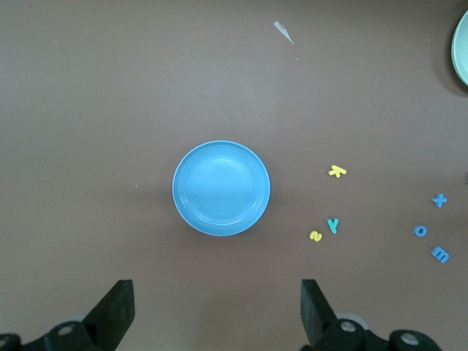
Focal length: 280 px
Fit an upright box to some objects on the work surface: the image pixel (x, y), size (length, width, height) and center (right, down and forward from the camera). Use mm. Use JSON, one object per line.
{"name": "blue plate", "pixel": [221, 188], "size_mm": [193, 191, 20], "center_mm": [-26, 27, 590]}

